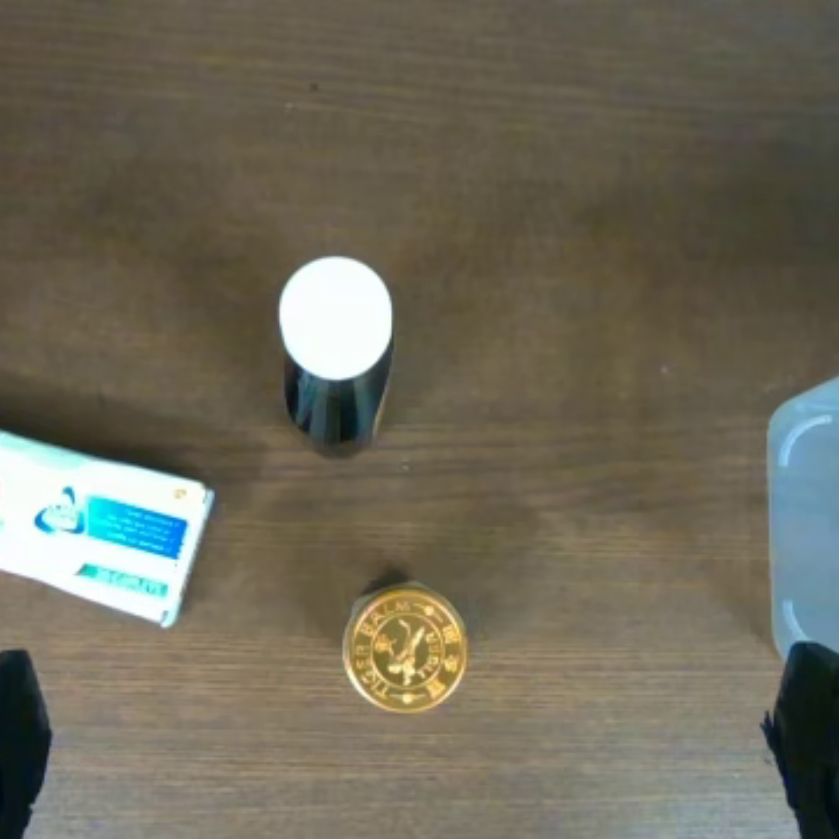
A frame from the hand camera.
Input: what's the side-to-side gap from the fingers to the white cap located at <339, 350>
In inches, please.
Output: 0.8 in left
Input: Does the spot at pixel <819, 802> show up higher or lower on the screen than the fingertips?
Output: lower
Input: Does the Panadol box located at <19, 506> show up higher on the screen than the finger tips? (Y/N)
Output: Y
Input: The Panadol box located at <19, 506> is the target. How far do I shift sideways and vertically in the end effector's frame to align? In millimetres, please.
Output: 137 mm left and 69 mm down
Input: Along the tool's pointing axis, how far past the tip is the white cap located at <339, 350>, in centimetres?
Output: approx. 12.0 cm
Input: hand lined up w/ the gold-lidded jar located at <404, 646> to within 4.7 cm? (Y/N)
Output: N
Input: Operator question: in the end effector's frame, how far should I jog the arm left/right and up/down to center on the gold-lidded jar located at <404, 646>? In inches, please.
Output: 0.1 in left and 3.9 in down
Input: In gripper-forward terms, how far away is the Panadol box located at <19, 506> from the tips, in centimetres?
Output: approx. 14.9 cm
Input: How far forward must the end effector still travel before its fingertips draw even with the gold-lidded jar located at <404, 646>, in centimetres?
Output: approx. 11.5 cm
